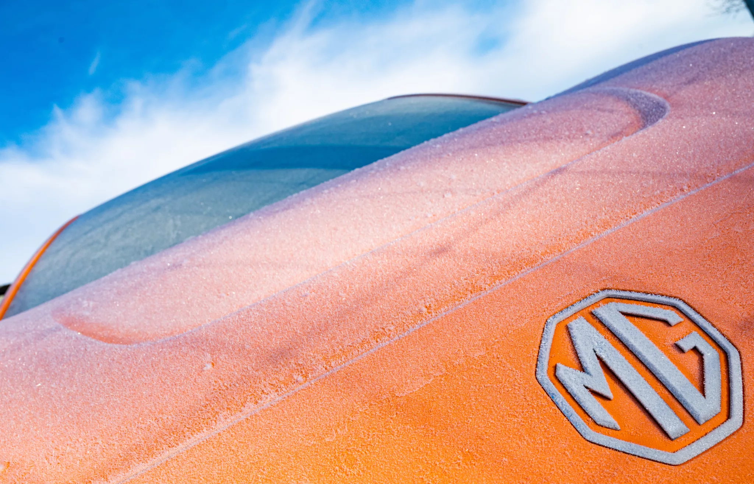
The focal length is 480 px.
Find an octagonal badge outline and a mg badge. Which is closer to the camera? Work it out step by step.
Octagonal badge outline: pixel (630, 445), depth ≈ 22.5 cm
Mg badge: pixel (642, 375), depth ≈ 24.8 cm
Comparison: 22.5 < 24.8
Answer: octagonal badge outline
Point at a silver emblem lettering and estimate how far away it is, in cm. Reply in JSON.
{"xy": [633, 378], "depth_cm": 24.7}
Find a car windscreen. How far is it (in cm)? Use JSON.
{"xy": [239, 185], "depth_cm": 82.8}
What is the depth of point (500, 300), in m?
0.293
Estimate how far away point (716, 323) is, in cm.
26.1
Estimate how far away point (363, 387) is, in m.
0.261
